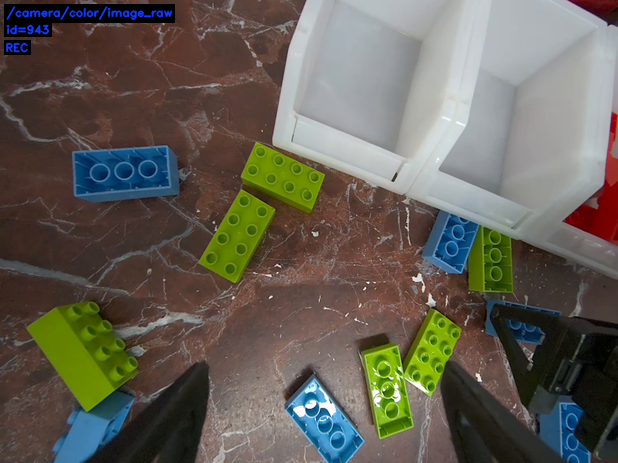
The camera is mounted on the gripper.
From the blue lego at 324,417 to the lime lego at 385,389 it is 57 mm.
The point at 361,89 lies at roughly 257 mm from the camera.
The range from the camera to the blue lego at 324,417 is 213 mm.
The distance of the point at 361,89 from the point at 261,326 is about 231 mm.
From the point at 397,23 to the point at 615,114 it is 260 mm.
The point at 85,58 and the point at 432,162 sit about 299 mm from each other.
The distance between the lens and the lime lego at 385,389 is 223 mm.
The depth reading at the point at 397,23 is 262 mm.
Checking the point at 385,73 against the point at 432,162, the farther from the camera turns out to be the point at 385,73.
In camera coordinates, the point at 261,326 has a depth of 223 mm.
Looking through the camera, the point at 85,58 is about 230 mm away.
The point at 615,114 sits 266 mm from the camera.
